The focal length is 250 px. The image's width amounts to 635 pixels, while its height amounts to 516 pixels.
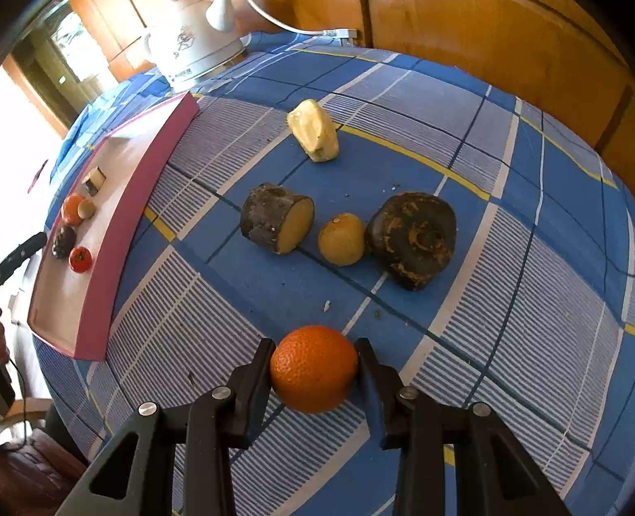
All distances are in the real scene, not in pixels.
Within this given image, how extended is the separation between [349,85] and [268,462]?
0.322 m

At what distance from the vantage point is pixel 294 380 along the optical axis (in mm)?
87

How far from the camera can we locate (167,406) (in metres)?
0.114

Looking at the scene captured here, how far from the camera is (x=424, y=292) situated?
127 millimetres

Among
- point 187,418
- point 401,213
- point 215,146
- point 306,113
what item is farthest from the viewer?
point 215,146

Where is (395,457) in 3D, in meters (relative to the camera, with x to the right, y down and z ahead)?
(0.040, 0.097, 0.091)

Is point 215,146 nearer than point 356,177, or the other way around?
point 356,177

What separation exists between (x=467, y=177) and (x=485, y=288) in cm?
8.4

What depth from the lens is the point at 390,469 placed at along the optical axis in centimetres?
8.8

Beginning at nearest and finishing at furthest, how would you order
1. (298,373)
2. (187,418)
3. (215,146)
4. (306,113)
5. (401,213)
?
(187,418)
(298,373)
(401,213)
(306,113)
(215,146)

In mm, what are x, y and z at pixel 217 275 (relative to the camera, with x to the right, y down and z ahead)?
(-62, 10, 149)

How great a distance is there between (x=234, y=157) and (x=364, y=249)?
0.141 m

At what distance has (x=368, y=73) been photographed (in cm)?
23.1

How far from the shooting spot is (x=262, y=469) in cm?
9.6

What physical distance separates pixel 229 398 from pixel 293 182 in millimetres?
144

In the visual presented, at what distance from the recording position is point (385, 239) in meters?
0.115

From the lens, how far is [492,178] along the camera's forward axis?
15.1cm

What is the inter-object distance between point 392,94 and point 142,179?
9.77 inches

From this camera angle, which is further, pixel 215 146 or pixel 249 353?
pixel 215 146

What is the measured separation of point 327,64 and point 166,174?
0.768ft

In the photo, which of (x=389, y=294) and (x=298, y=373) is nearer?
(x=298, y=373)

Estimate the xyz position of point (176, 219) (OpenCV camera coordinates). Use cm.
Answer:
(-11.0, -3.2, 17.5)

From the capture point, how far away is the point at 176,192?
0.616 ft
